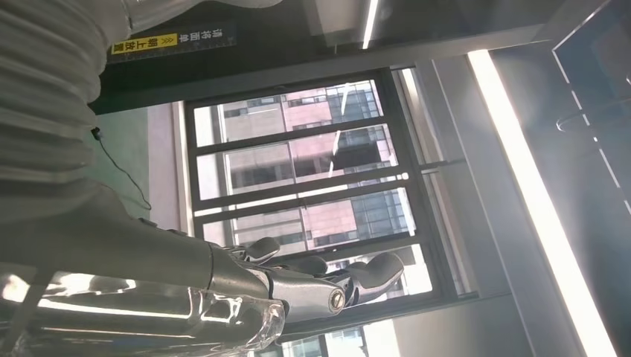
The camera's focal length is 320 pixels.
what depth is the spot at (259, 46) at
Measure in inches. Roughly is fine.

about 17 inches

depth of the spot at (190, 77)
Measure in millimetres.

about 428 millimetres

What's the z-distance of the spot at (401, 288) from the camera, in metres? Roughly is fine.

about 2.29 metres

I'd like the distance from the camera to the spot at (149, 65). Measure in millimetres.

about 430 millimetres

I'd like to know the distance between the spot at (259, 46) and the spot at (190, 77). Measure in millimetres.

about 103 millimetres

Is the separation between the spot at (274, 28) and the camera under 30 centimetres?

no

